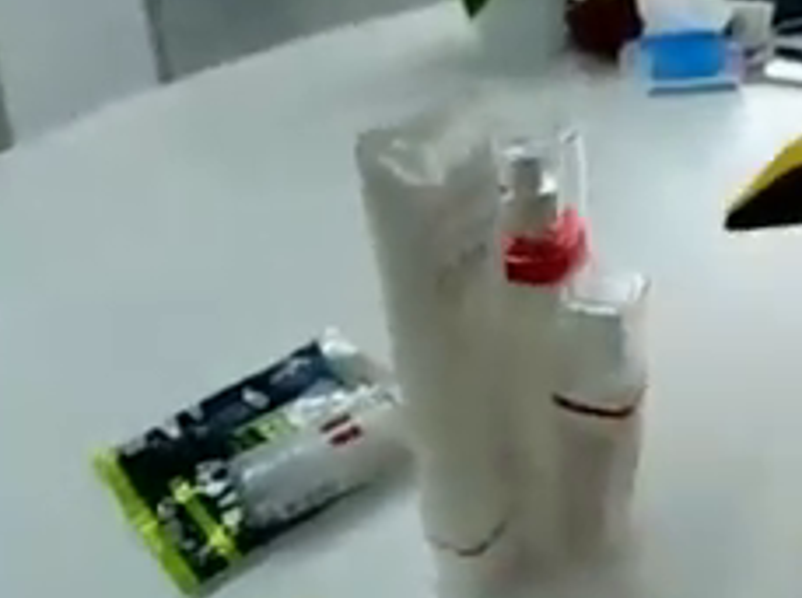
- I'm wondering whether the small white bottle near (604, 316) is less wide than 1.8 inches. True or false?
- true
